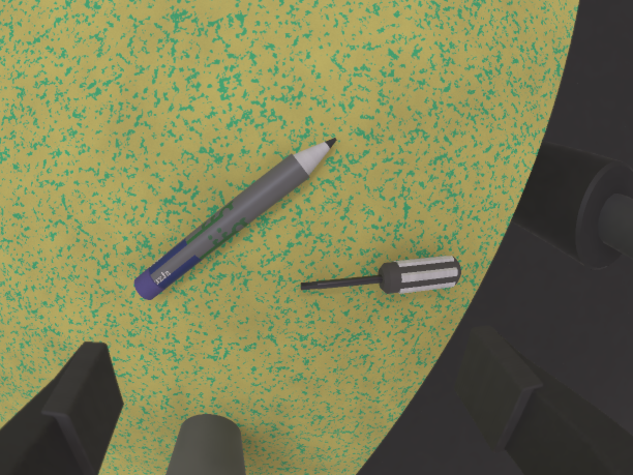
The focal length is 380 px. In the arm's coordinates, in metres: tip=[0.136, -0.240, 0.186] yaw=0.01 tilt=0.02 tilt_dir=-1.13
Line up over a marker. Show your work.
Marker: pixel (231, 219)
Going straight down, the gripper lands at: (272, 228)
Gap right in the image ≈ -0.023 m
Gap up in the image ≈ 0.011 m
Image right, in the arm's axes = (cos(yaw), sin(yaw)) = (cos(0.01), sin(0.01)) = (1.000, 0.010)
Image up, in the arm's axes = (-sin(yaw), cos(yaw)) = (-0.010, 1.000)
Move = gap right × image right + gap up × image up = -0.023 × (1.000, 0.010) + 0.011 × (-0.010, 1.000) = (-0.023, 0.011) m
Target = tip + move = (0.136, -0.240) + (-0.023, 0.011) = (0.113, -0.229) m
Length of the move = √((-0.023)² + 0.011²) = 0.025 m
Lined up already (within 0.02 m)? 0.025 ≥ 0.02, so no
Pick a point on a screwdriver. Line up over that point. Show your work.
Screwdriver: pixel (402, 276)
Going straight down, the gripper lands at: (272, 228)
Gap right in the image ≈ 0.078 m
Gap up in the image ≈ -0.026 m
Image right, in the arm's axes = (cos(yaw), sin(yaw)) = (cos(0.01), sin(0.01)) = (1.000, 0.010)
Image up, in the arm's axes = (-sin(yaw), cos(yaw)) = (-0.010, 1.000)
Move = gap right × image right + gap up × image up = 0.078 × (1.000, 0.010) + (-0.026) × (-0.010, 1.000) = (0.078, -0.025) m
Target = tip + move = (0.136, -0.240) + (0.078, -0.025) = (0.214, -0.265) m
Length of the move = √(0.078² + (-0.025)²) = 0.082 m
Lined up already (within 0.02 m)? 0.082 ≥ 0.02, so no
